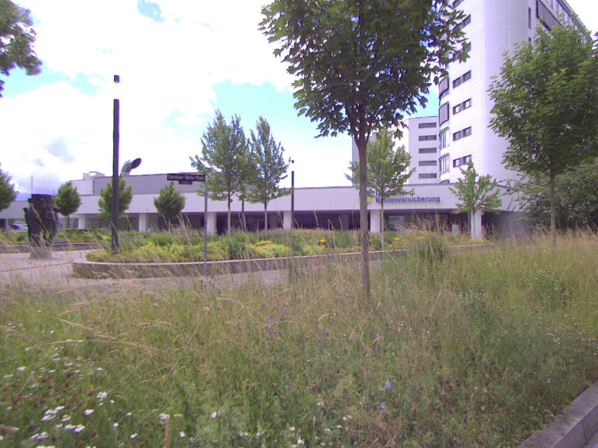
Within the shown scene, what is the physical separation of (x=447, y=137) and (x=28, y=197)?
4796cm

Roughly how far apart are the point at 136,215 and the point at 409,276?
55375mm

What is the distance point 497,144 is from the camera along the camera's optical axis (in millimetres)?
45747

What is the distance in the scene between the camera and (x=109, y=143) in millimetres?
13093

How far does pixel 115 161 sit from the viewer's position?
13.3 metres

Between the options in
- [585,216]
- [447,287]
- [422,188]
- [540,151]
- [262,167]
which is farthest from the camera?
[422,188]

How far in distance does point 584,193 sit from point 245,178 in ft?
49.8

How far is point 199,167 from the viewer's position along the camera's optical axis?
20015 millimetres

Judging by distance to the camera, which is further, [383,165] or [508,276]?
[383,165]

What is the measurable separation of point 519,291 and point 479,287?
0.59 m

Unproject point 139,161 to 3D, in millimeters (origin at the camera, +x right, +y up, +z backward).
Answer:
(-25731, 9744, -66006)

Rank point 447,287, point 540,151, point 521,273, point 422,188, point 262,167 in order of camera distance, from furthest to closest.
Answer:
point 422,188, point 262,167, point 540,151, point 521,273, point 447,287

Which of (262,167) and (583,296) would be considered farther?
(262,167)

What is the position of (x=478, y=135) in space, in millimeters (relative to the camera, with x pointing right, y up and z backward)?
(20724, 9799, -48100)

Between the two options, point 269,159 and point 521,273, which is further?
point 269,159

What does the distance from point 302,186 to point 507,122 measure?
33755mm

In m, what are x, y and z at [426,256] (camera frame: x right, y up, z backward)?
(2.74, -0.66, -8.97)

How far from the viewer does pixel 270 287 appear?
856 centimetres

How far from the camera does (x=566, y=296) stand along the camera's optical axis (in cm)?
657

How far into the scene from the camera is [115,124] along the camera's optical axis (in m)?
13.4

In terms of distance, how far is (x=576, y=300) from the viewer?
644 cm

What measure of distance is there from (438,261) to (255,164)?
13.9m

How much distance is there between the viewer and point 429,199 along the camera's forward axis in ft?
136
